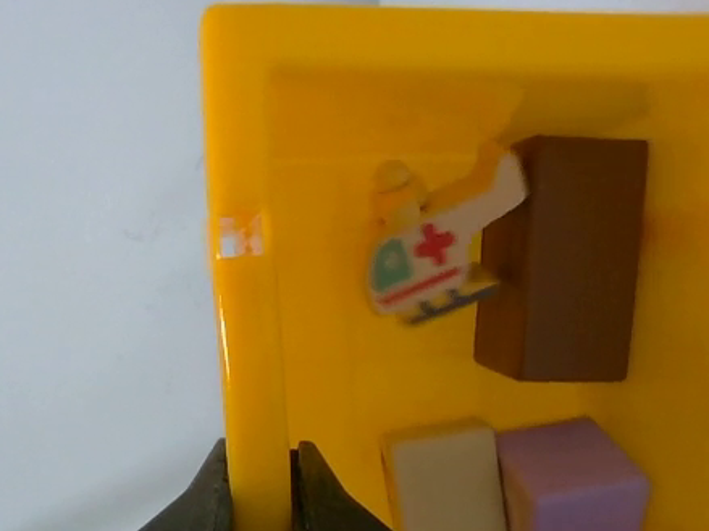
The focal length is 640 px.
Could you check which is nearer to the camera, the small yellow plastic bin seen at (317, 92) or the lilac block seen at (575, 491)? the small yellow plastic bin
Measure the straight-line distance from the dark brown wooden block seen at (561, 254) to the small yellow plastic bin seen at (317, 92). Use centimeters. about 8.7 cm
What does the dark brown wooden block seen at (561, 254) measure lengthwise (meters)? about 0.063 m
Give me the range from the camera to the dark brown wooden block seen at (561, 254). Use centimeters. about 16.5 cm
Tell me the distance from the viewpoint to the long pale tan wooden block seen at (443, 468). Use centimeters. about 18.1 cm
